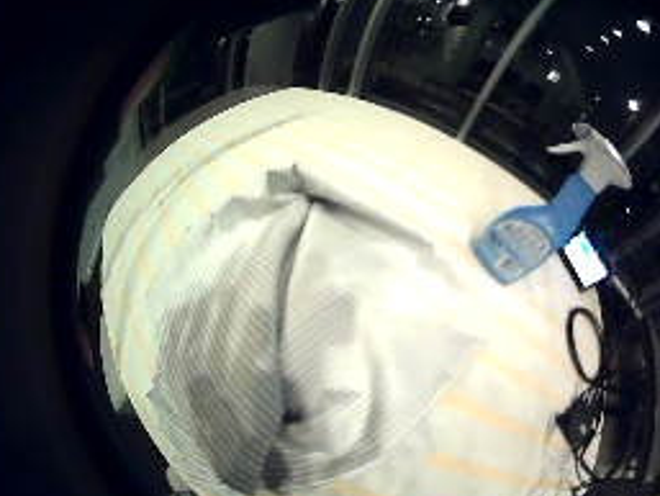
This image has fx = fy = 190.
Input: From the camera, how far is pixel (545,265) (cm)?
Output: 21.7
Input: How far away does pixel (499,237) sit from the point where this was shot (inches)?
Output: 7.3
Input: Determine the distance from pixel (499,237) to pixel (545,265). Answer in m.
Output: 0.196
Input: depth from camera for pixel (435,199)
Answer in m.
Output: 0.294
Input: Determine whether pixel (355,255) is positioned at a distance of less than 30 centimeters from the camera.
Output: Yes
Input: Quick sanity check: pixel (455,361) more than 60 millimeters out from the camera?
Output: Yes
